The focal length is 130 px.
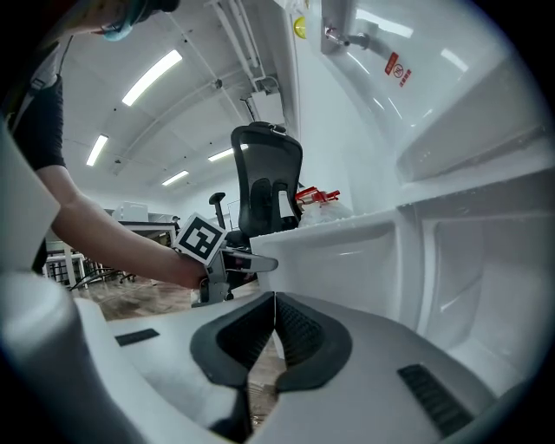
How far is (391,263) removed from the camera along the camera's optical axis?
16.8cm

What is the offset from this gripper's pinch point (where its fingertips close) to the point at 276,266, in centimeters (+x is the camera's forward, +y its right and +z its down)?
(15.9, 0.2, 3.0)

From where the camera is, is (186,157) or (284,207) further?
(186,157)

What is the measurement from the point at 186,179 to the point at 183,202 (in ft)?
3.074

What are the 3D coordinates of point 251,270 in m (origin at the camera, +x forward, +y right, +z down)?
(0.244, -0.051, 0.086)

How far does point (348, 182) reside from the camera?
0.895 metres

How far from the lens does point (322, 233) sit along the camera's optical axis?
0.216 m

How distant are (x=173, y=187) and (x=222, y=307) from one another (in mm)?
6427

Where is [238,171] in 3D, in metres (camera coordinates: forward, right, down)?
(0.640, -0.212, -0.290)

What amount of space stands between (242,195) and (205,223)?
20.34 inches

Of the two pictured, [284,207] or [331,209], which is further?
[284,207]

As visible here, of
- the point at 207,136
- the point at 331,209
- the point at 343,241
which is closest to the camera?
the point at 343,241

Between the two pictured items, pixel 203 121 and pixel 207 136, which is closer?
pixel 203 121

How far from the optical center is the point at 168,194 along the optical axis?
4506mm

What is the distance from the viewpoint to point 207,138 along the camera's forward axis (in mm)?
2955

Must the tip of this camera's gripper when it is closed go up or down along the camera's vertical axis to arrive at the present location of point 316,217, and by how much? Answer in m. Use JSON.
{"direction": "up", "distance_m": 0.083}

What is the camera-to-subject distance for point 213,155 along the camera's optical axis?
10.172 feet

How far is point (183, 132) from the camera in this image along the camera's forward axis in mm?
2453

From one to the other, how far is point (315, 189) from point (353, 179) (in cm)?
56.4

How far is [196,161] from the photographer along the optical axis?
3.682 meters

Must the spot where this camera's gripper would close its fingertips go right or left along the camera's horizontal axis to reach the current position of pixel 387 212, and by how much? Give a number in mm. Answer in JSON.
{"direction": "right", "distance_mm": 164}

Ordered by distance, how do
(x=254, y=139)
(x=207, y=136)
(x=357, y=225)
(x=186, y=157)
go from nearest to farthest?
(x=357, y=225) → (x=254, y=139) → (x=207, y=136) → (x=186, y=157)

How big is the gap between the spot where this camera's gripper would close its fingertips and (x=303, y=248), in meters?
0.151

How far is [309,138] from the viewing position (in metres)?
1.684

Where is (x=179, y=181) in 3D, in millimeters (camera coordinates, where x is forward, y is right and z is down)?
(4290, -3906, -1771)

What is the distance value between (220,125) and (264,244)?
3831 mm

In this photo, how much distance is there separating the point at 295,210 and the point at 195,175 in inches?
202.59
